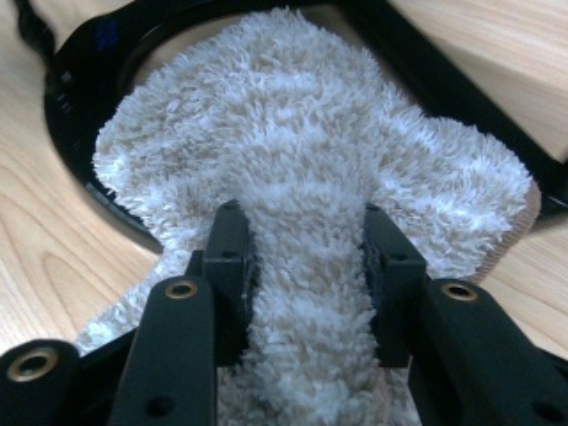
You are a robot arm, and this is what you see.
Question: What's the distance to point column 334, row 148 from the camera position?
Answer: That's 12.6 centimetres.

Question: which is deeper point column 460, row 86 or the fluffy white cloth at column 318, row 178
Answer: Point column 460, row 86 is farther.

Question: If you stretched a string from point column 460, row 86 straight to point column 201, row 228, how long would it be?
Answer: Approximately 18.3 centimetres.

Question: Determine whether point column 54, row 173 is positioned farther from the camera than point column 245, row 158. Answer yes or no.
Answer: Yes

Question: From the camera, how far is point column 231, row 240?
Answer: 8.5 centimetres.

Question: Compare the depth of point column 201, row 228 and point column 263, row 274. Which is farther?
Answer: That's point column 201, row 228.

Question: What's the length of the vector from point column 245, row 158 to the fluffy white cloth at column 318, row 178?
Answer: About 2.6 centimetres.

